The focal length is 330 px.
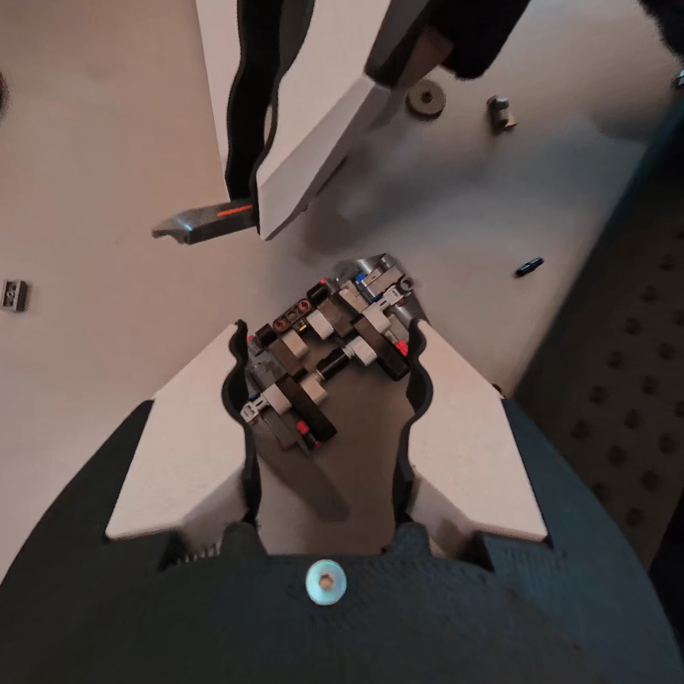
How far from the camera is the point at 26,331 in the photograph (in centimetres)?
16.2

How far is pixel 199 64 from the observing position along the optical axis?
19.6 centimetres

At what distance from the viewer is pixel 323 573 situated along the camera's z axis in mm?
50

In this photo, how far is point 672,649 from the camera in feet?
0.15

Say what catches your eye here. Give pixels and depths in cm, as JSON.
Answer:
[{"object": "lego assembly", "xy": [331, 353], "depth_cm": 16.8}, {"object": "bench", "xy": [87, 155], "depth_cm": 17.9}]

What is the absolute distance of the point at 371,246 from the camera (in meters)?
0.19

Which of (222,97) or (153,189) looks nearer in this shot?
(222,97)

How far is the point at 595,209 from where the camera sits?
217mm

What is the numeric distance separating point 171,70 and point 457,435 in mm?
248

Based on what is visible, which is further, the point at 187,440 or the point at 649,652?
the point at 187,440

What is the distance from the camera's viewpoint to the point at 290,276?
0.607 feet

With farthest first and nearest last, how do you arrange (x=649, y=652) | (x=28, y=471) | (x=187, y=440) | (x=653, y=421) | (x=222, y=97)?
(x=653, y=421), (x=28, y=471), (x=222, y=97), (x=187, y=440), (x=649, y=652)

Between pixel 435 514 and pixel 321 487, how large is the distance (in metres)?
0.12

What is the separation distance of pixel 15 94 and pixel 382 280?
22.7 cm

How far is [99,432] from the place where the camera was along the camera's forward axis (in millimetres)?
159

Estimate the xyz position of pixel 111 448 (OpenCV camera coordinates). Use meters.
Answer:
(-0.053, 0.025, 0.072)

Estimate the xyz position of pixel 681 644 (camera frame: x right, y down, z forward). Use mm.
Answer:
(186, 167, 181)

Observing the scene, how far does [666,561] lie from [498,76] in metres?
0.31
